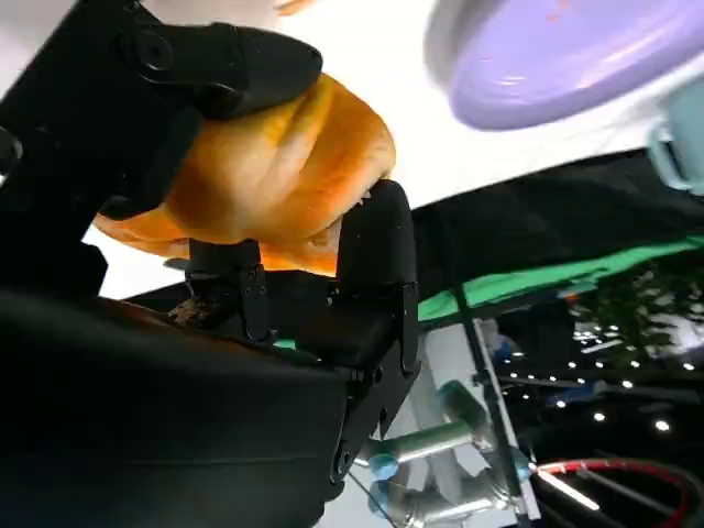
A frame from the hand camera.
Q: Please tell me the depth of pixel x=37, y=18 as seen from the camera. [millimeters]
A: 166 mm
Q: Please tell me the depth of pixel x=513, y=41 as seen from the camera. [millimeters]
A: 241 mm
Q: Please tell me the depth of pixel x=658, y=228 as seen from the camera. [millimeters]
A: 859 mm
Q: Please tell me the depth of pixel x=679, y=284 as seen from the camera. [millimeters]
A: 3369 mm
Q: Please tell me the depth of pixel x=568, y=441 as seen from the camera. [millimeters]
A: 5315 mm
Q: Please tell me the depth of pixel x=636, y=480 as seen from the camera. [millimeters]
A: 4654 mm
